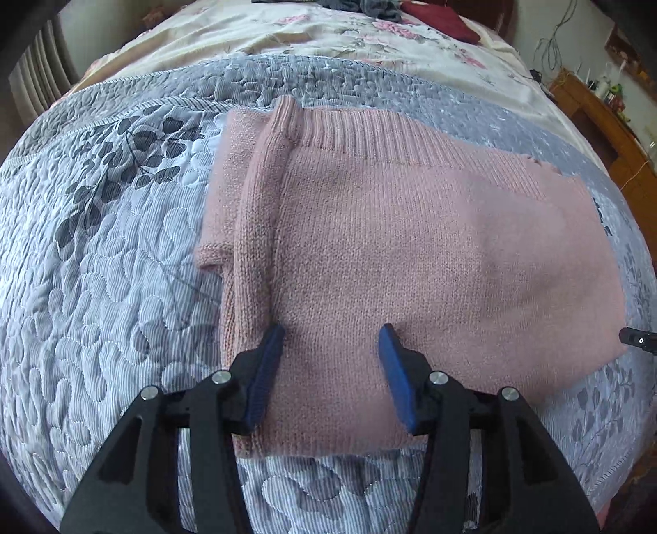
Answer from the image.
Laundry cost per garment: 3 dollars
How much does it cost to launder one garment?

It costs 3 dollars per garment.

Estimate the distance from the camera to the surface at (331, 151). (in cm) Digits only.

16.5

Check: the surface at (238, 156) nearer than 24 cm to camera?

yes

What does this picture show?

A folded pink knitted garment lies on a light blue-grey quilted bedspread, with black and blue gripper fingers in front of it.

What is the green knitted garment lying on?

The knitted garment is pink, and it's on a quilted bedspread.

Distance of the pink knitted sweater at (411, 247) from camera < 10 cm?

no

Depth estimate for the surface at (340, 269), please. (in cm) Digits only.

12.8

